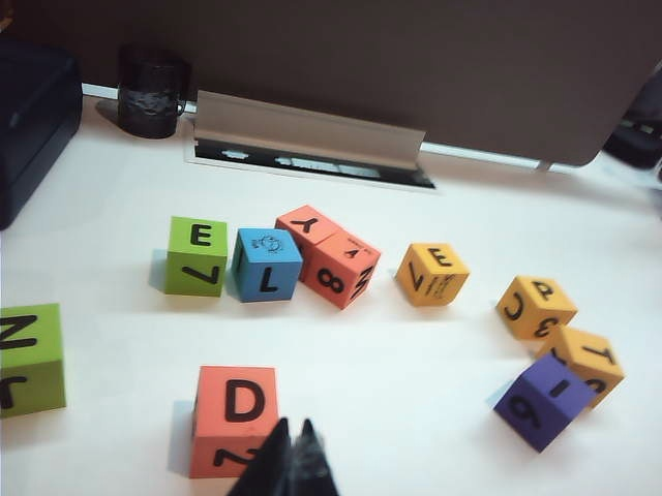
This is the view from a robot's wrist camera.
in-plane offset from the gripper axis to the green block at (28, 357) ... Left: 7.1 in; down: 4.5 in.
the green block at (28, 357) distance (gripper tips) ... 10.2 in.
